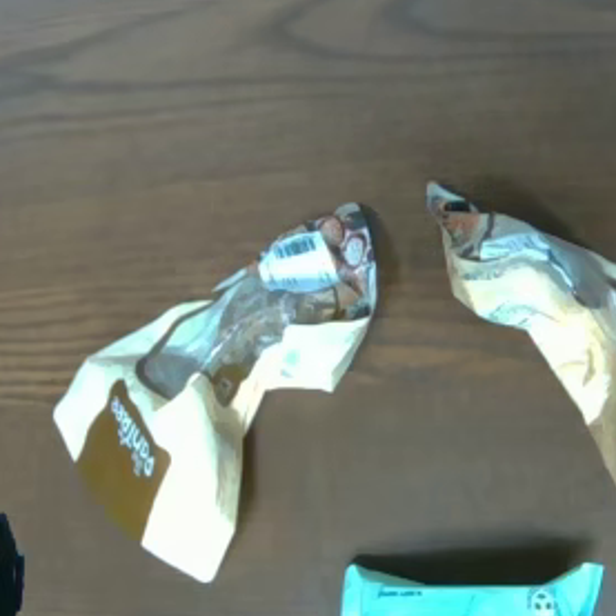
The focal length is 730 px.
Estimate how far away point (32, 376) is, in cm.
46.0
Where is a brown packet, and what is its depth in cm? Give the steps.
Pixel: (154, 414)
Endpoints: (116, 519), (306, 224)
Span in the image = √((306 − 116)² + (519 − 224)²) = 351 px
Physical span ≈ 19.4 cm
Distance = focal length × physical span ÷ span in the image = 730 × 19.4 ÷ 351 = 40.3 cm
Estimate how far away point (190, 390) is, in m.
0.364
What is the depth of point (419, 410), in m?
0.400
